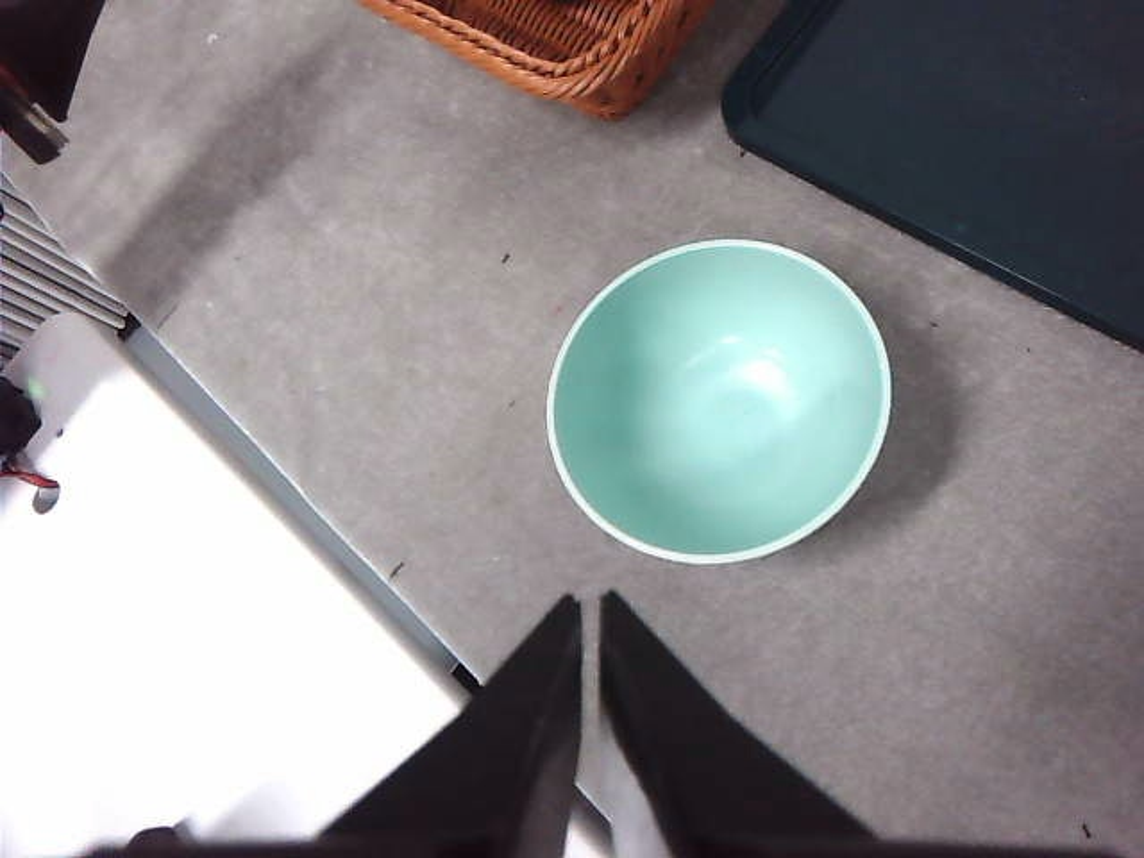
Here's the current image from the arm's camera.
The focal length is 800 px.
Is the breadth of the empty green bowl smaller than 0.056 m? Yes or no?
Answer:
No
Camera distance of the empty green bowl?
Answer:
0.338 m
